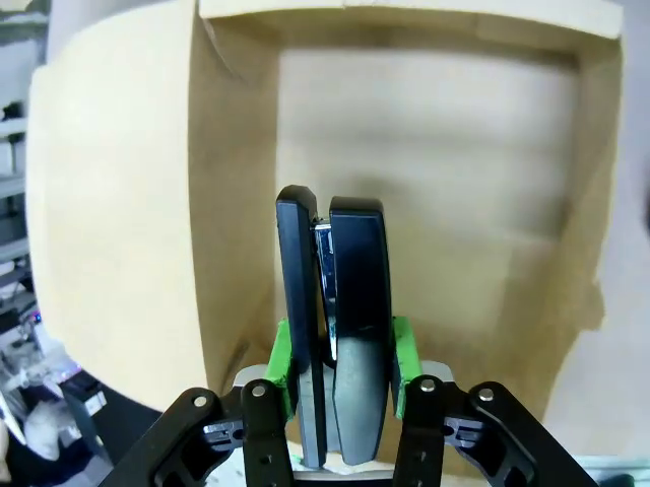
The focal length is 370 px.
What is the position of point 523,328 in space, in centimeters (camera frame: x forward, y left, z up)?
(21.2, -12.8, -4.9)

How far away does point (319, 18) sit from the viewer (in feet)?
0.49

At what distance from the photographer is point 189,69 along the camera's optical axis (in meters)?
0.15

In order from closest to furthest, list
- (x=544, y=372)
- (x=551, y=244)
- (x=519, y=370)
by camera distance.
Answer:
(x=544, y=372)
(x=551, y=244)
(x=519, y=370)

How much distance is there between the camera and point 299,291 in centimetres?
11.9

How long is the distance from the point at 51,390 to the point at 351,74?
2.25 m

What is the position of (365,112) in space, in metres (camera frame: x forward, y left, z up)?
(0.209, -0.025, 0.083)

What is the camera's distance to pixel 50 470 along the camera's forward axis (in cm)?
161.6

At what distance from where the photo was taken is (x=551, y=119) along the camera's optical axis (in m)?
0.17

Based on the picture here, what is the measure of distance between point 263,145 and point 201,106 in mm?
60

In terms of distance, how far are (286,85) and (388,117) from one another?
0.224 ft

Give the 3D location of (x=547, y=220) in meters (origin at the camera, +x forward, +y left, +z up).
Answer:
(0.189, -0.131, 0.019)

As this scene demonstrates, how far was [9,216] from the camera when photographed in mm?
1533

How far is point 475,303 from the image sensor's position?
8.67 inches

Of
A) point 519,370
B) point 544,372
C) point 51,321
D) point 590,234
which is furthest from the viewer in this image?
point 51,321

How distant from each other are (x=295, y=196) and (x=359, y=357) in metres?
0.06

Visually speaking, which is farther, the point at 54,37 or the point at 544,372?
the point at 54,37

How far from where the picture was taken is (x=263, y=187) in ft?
0.76

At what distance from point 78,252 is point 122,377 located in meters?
0.10

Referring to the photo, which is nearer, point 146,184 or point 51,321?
point 146,184

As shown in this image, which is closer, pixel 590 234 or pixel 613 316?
pixel 590 234

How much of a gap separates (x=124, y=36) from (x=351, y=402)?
0.21 metres

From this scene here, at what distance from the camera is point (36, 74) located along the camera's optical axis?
209 mm
